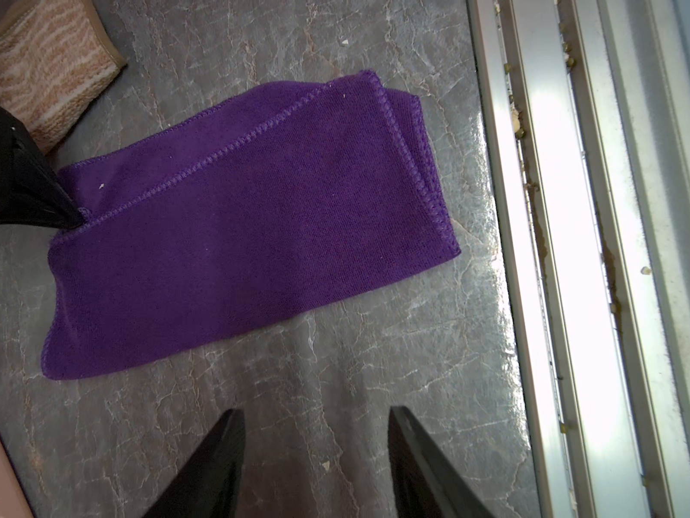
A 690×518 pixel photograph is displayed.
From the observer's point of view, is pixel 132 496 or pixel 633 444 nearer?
pixel 633 444

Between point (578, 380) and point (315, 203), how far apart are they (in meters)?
0.167

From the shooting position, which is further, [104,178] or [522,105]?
[104,178]

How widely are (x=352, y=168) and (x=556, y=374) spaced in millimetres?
152

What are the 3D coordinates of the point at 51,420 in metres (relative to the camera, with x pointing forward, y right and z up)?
(0.213, -0.239, -0.123)

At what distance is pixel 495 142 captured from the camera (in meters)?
0.176

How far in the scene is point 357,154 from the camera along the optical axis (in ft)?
0.606

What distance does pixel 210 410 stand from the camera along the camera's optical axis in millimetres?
190

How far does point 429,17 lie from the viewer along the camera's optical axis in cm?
19.0

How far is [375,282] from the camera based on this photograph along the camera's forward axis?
0.585 ft

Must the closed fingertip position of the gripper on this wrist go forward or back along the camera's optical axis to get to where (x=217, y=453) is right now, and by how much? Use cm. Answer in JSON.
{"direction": "back", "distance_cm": 2.5}

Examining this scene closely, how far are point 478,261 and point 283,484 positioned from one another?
0.172m

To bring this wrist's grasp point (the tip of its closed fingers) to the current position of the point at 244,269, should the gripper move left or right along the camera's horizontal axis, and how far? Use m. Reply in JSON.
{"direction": "left", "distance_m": 0.060}

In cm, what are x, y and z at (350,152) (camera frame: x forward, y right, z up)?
(18.6, 0.2, 6.4)

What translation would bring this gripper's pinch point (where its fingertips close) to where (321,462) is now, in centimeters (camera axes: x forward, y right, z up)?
(8.0, -0.6, -6.5)

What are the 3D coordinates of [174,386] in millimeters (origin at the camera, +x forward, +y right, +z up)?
(197, -123, -85)

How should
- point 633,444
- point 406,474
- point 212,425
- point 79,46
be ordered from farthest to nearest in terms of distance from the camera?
point 79,46 > point 212,425 > point 633,444 > point 406,474

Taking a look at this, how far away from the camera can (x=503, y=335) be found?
0.166 metres

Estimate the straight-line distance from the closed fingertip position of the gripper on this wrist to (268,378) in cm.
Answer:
10.2

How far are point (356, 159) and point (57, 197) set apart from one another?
21.7 centimetres

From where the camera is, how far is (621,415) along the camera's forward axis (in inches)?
6.09

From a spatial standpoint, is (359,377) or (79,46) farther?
(79,46)

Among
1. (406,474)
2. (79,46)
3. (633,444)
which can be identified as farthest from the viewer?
(79,46)

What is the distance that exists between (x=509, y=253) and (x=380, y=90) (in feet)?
0.384

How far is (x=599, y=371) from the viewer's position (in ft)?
0.517

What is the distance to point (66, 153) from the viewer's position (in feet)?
0.771

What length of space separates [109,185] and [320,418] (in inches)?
9.21
